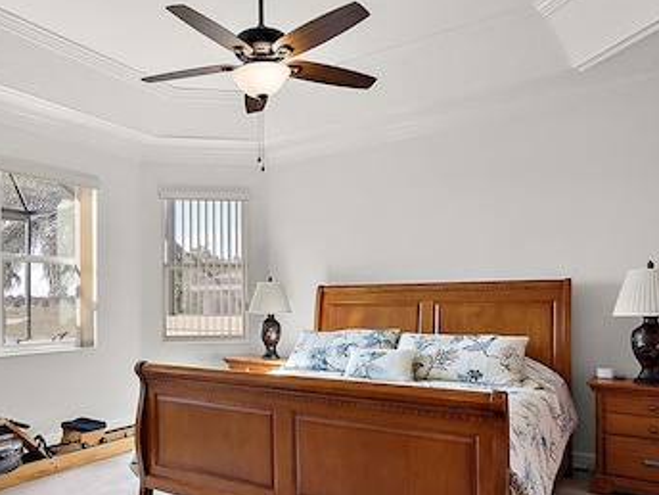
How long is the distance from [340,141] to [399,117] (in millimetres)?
597

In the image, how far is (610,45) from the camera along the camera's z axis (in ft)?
13.4

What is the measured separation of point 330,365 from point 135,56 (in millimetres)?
2700

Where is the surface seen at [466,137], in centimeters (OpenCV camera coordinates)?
(105, -86, 494)

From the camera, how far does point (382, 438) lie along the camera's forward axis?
251 centimetres

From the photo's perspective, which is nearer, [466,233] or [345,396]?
[345,396]

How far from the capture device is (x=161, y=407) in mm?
3153

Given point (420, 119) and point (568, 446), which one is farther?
point (420, 119)

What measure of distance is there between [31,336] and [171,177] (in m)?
2.01

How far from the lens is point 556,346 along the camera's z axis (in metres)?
4.27

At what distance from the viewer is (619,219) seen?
439cm

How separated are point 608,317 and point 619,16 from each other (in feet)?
6.28

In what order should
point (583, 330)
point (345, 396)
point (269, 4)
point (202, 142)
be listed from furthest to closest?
point (202, 142)
point (583, 330)
point (269, 4)
point (345, 396)

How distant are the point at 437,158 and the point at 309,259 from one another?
1441mm

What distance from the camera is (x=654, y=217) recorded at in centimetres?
429

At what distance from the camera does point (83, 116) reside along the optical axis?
4606 millimetres

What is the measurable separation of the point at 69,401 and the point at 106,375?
44 centimetres

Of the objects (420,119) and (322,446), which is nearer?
(322,446)

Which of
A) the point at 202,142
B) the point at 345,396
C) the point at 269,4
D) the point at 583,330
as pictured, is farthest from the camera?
the point at 202,142

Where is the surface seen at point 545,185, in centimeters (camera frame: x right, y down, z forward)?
(154, -43, 464)

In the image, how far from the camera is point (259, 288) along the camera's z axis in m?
5.16

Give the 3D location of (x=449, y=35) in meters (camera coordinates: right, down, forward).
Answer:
(0.77, -1.42, 4.28)

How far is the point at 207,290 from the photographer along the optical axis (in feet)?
18.2
